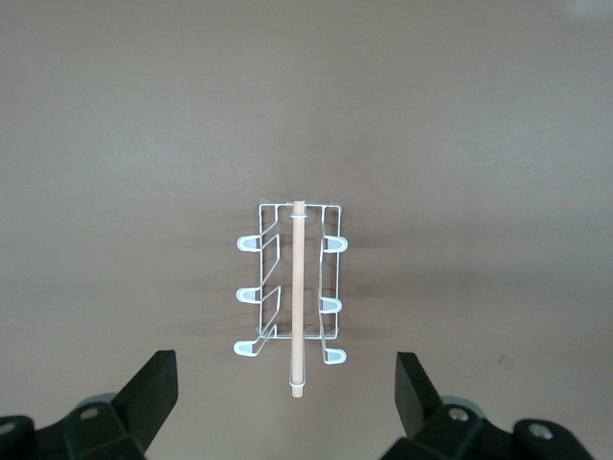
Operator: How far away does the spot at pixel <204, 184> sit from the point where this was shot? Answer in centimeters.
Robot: 61.2 centimeters.
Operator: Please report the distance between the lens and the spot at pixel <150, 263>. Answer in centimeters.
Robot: 62.9 centimeters.
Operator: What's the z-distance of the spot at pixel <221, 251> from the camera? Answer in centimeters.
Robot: 62.7 centimeters.
